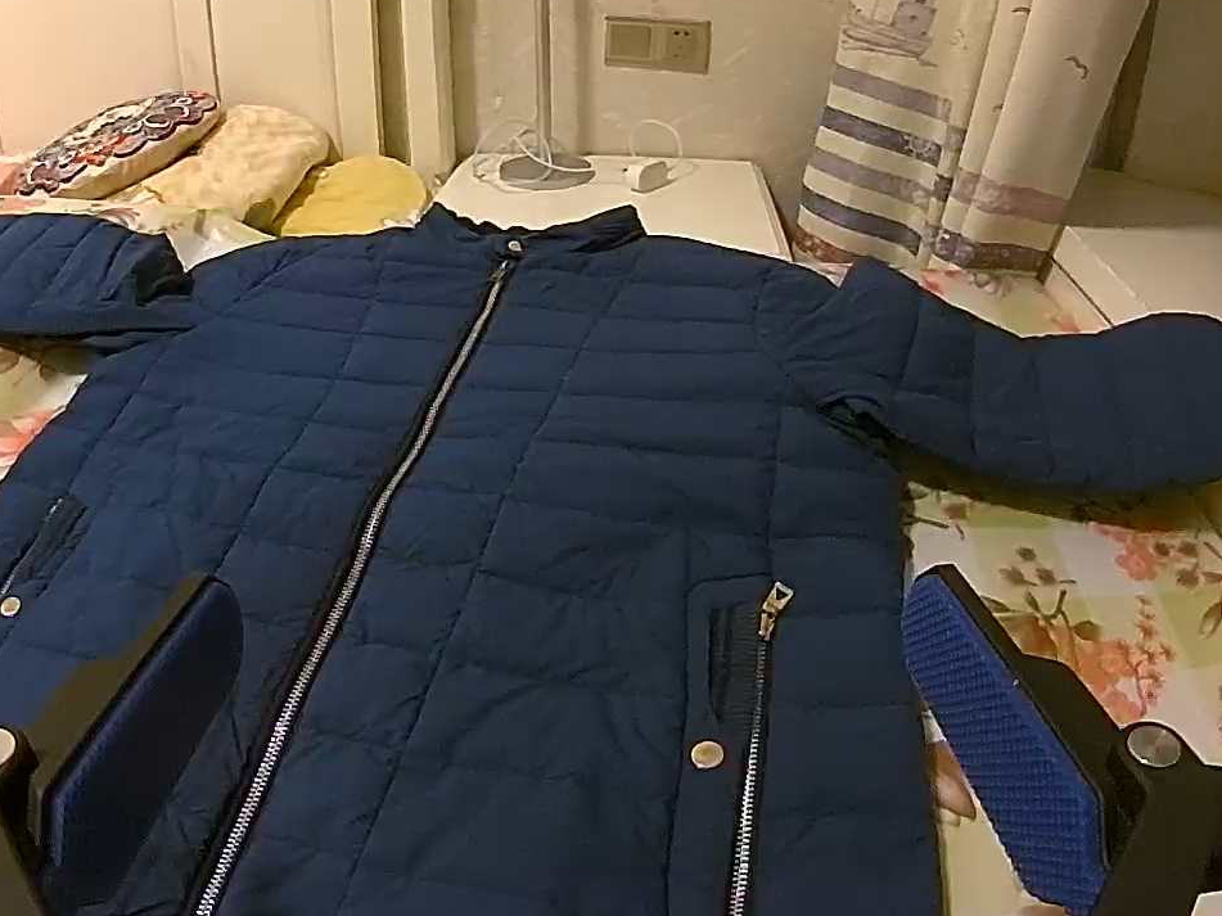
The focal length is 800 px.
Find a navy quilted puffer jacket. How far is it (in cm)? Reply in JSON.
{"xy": [544, 839], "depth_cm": 24.6}
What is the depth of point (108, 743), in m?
0.067
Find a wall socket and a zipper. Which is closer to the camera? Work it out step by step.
Wall socket: at (658, 45), depth ≈ 126.0 cm
Zipper: at (373, 520), depth ≈ 38.6 cm
Depths: 38.6 < 126.0
Answer: zipper
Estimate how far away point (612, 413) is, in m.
0.458
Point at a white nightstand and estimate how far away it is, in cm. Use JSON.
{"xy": [715, 202], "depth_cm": 117.7}
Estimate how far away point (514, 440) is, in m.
0.440
